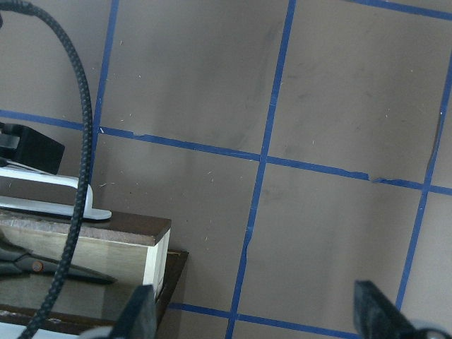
Quick one: lateral offset from the jaws to the scissors at [92, 276]? Measure in m. Leave out the unit. Positive means left.
0.159
After going 0.42 m forward, am I still short of the scissors at [92, 276]? Reply YES or NO.
NO
